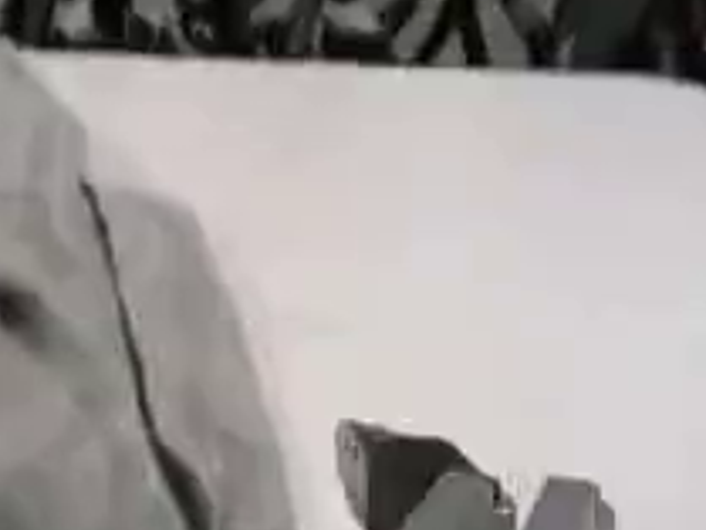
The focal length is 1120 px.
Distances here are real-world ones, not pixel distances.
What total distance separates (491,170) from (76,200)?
0.182 m

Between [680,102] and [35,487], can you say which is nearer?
[35,487]

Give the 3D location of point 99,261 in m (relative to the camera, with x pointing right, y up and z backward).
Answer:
(-0.080, 0.001, -0.348)

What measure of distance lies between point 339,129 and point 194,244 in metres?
0.149

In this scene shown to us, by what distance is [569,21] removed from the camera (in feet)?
3.826

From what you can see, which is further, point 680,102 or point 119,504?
point 680,102

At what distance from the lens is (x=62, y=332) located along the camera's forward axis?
1.002ft

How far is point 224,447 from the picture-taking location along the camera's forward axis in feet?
0.921

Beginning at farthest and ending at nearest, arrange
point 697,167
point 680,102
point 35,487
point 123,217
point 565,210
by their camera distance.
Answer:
point 680,102 → point 697,167 → point 565,210 → point 123,217 → point 35,487

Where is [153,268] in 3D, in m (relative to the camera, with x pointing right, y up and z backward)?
(-0.062, -0.001, -0.346)

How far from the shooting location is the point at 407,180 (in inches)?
18.17

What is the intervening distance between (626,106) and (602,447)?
0.980 feet

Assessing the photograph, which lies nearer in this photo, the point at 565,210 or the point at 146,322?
the point at 146,322

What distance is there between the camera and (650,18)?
46.63 inches

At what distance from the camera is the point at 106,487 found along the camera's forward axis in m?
0.258

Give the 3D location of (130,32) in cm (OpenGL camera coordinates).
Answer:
(-20.0, 20.9, -98.5)

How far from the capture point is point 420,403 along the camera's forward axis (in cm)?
31.9

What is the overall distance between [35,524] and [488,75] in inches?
16.00

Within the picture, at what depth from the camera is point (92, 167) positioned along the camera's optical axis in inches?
16.78

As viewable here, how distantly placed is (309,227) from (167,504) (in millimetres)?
166

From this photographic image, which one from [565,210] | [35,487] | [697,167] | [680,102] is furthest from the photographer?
[680,102]

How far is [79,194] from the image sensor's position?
0.385 metres

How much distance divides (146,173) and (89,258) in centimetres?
8.7
